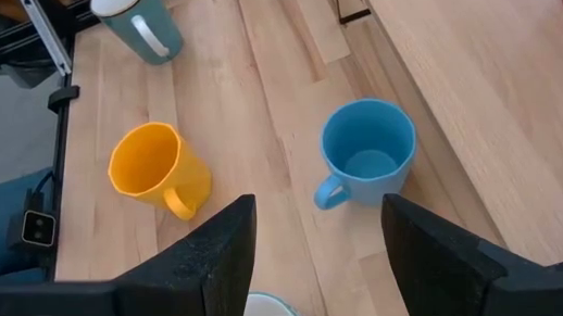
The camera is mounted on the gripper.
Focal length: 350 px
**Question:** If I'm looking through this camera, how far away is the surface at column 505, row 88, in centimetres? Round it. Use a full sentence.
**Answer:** Looking through the camera, the surface at column 505, row 88 is about 26 cm away.

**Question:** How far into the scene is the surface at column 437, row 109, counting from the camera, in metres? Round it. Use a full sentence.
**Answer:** From the lens, the surface at column 437, row 109 is about 0.27 m away.

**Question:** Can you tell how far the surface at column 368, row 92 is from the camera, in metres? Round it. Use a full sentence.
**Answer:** Relative to the camera, the surface at column 368, row 92 sits at a depth of 0.46 m.

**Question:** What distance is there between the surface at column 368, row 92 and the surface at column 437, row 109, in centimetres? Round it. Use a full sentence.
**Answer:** Measured in 3D, the distance from the surface at column 368, row 92 to the surface at column 437, row 109 is 20 cm.

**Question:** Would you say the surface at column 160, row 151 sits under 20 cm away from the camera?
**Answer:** no

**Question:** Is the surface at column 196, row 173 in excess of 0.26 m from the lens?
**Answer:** yes

